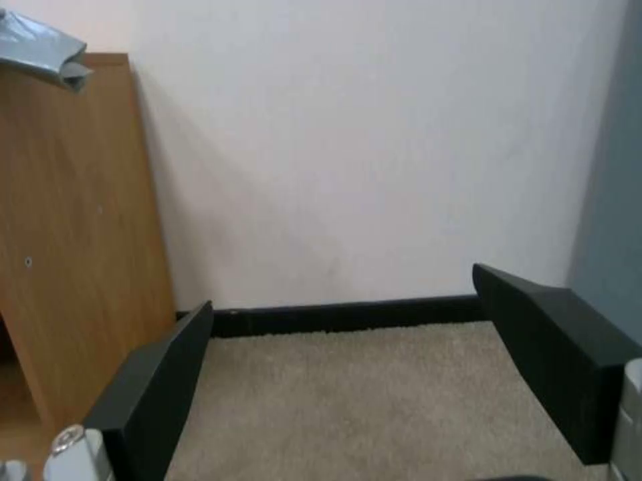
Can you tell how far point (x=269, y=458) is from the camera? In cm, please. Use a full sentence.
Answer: Point (x=269, y=458) sits 49.6 centimetres from the camera.
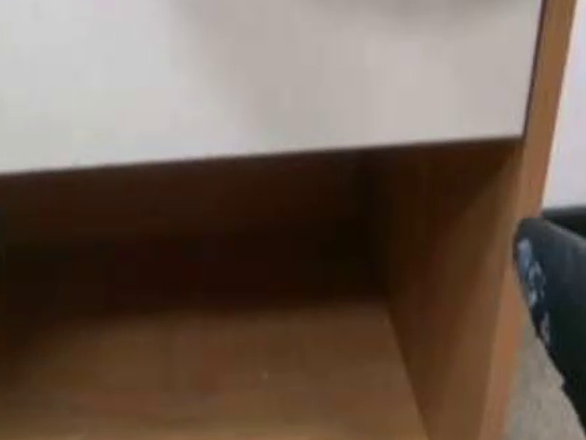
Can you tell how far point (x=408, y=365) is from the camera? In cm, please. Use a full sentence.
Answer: Point (x=408, y=365) sits 50.0 centimetres from the camera.
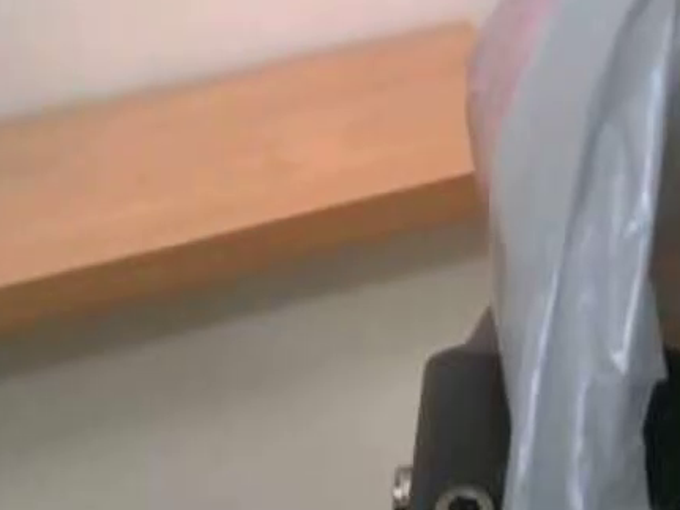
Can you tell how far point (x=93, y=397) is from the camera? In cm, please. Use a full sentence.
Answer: Point (x=93, y=397) sits 32.2 centimetres from the camera.
